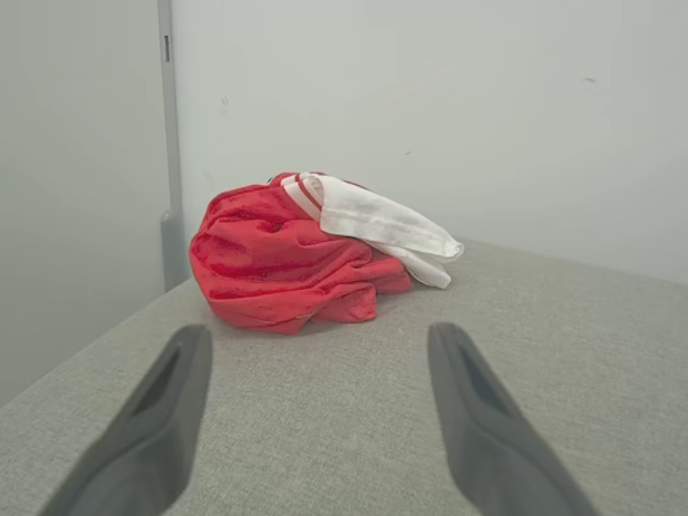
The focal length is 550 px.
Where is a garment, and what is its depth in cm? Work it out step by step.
Position in the image: (284, 273)
Endpoints: (208, 206), (350, 322)
Apparent span = √((350 − 208)² + (322 − 206)²) = 183 px
True span ≈ 13.0 cm
Distance from the camera = focal length × true span ÷ apparent span = 550 × 13.0 ÷ 183 = 39.1 cm
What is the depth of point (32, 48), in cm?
62.3
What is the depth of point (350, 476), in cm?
27.4
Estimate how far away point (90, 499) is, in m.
0.07
